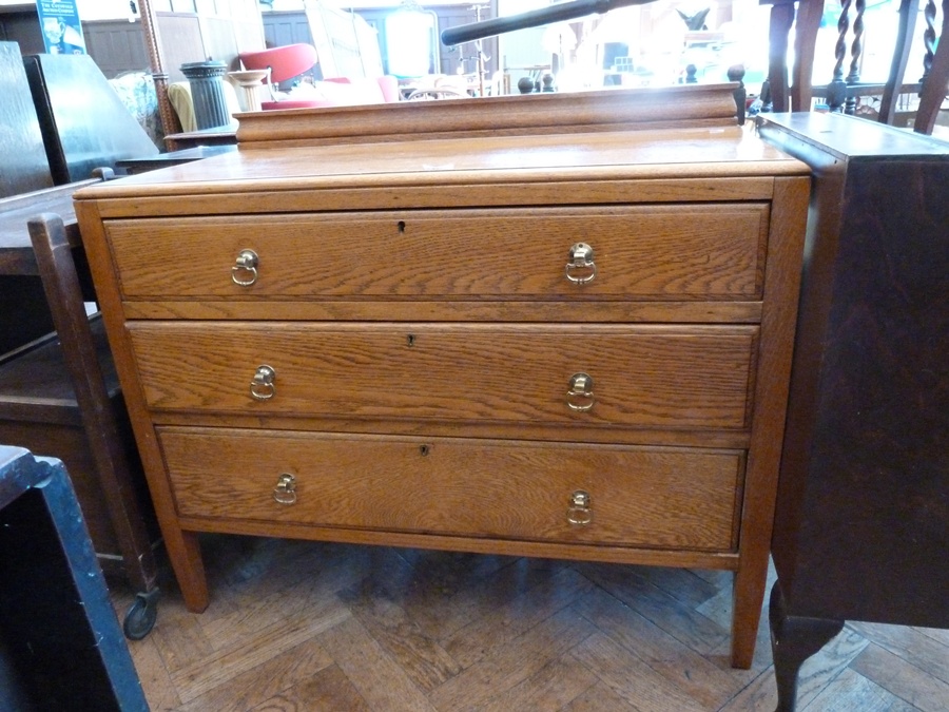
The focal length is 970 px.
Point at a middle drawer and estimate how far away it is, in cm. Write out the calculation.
Location: (451, 371)
Endpoints: (139, 363), (751, 376)
Apparent size = sqrt((751 - 139)**2 + (376 - 363)**2) = 612 px
Physical size ~ 93.1 cm
Depth = focal length * physical size / apparent size = 970 * 93.1 / 612 = 147.6 cm
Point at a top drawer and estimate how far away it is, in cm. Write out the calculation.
Location: (448, 255)
Endpoints: (116, 255), (764, 245)
Apparent size = sqrt((764 - 116)**2 + (255 - 245)**2) = 648 px
Physical size ~ 93.9 cm
Depth = focal length * physical size / apparent size = 970 * 93.9 / 648 = 140.6 cm
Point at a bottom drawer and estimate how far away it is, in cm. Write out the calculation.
Location: (459, 486)
Endpoints: (168, 469), (737, 503)
Apparent size = sqrt((737 - 168)**2 + (503 - 469)**2) = 570 px
Physical size ~ 92.3 cm
Depth = focal length * physical size / apparent size = 970 * 92.3 / 570 = 157.1 cm
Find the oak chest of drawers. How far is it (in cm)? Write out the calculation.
Location: (462, 344)
Endpoints: (109, 328), (789, 354)
Apparent size = sqrt((789 - 109)**2 + (354 - 328)**2) = 680 px
Physical size ~ 103.6 cm
Depth = focal length * physical size / apparent size = 970 * 103.6 / 680 = 147.8 cm
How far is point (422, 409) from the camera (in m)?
1.517
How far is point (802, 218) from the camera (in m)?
1.301
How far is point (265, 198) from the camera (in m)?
1.428
